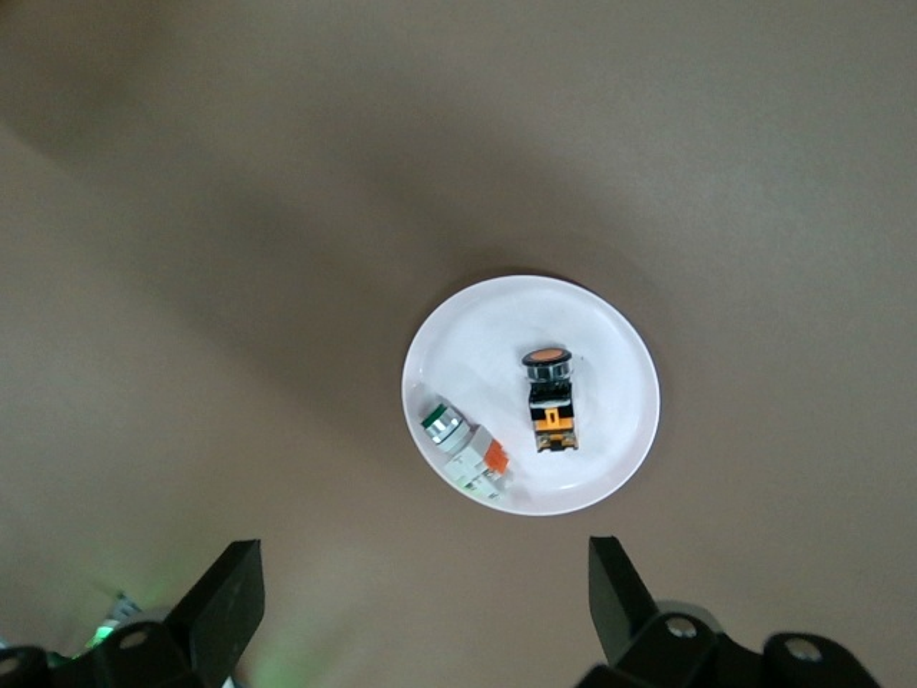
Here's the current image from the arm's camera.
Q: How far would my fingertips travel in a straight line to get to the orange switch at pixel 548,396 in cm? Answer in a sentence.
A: It's 22.4 cm.
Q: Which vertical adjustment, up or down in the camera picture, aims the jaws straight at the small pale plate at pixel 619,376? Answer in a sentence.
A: Go up.
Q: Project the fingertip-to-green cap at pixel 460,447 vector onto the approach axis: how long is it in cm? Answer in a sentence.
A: I'd say 24.4 cm.
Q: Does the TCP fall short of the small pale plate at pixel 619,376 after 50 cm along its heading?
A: No.
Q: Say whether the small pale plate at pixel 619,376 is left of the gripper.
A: No.
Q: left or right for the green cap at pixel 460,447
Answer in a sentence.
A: That's right.
